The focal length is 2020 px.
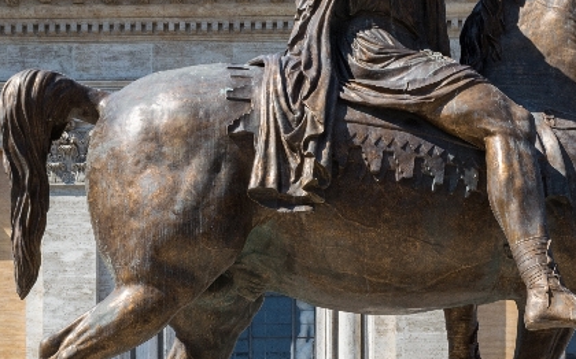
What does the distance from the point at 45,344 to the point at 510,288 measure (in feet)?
5.40

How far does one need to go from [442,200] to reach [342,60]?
0.63 m

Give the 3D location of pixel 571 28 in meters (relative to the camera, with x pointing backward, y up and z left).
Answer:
(-7.19, 0.54, -1.01)

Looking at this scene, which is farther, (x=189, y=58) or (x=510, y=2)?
(x=189, y=58)

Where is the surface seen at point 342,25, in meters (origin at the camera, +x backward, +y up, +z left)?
(-7.21, 0.55, -0.19)

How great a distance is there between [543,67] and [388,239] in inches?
33.8

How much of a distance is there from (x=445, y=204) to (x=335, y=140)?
17.2 inches

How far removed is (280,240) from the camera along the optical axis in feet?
23.2

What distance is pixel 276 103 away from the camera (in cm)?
700

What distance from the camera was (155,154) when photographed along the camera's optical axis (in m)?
7.10

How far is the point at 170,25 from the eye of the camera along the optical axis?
1054 inches

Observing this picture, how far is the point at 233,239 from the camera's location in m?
7.03

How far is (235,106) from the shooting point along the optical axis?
714 cm

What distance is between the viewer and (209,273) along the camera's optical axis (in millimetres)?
7009

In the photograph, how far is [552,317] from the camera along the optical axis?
21.2 feet

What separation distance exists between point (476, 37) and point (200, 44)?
19676 mm

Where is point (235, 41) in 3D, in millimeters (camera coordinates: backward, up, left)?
(-26782, 1823, 698)

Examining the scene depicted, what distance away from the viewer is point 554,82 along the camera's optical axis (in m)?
7.15

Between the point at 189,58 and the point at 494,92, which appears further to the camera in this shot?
the point at 189,58

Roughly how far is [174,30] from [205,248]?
1998 centimetres
